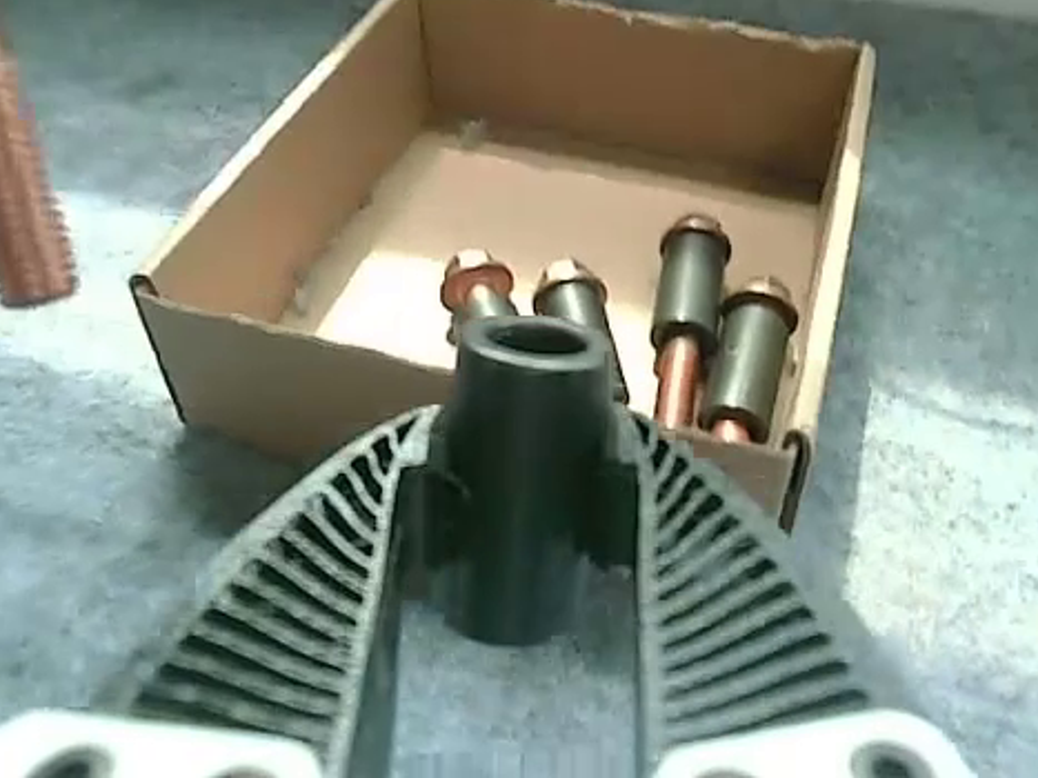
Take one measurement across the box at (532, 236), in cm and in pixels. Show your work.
True span ~ 15.7 cm
Edges: (202, 192), (843, 279)
Span in pixels = sqrt((843 - 202)**2 + (279 - 192)**2) = 647 px
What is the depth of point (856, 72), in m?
0.294
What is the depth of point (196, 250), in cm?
24.6
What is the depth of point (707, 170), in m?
0.337
